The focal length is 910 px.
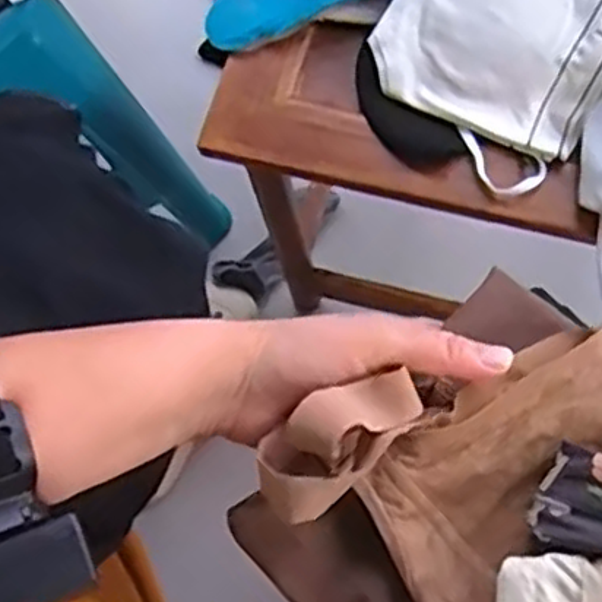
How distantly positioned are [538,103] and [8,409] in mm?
445

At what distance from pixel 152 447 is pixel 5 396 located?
2.76 inches

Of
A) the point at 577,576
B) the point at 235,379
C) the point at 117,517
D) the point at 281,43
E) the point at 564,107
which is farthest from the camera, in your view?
the point at 281,43

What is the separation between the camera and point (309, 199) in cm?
98.3

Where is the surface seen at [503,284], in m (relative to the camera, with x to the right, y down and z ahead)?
(0.106, -0.009, 0.467)

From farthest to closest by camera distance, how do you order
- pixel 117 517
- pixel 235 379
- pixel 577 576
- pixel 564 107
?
1. pixel 564 107
2. pixel 117 517
3. pixel 235 379
4. pixel 577 576

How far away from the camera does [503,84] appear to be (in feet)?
2.152

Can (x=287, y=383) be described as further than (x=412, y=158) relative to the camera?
No

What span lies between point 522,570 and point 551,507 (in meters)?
0.032

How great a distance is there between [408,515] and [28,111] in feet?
1.031

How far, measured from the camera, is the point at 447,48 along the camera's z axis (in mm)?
657

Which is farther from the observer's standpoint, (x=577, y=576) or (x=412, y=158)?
(x=412, y=158)

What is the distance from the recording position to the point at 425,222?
107.6 centimetres

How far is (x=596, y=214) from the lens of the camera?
0.636m

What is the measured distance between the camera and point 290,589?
42.6 centimetres

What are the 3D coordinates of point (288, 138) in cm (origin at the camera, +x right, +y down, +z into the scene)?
(-0.8, -12.0, 67.9)

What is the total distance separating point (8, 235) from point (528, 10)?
38.7cm

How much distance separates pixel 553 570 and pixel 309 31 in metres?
0.477

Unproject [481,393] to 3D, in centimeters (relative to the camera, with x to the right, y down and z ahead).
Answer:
(8.4, 4.3, 41.5)

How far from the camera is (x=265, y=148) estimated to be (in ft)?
2.221

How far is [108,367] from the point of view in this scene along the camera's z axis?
0.392 meters

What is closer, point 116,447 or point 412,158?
point 116,447

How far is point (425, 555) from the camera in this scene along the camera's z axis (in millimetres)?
412
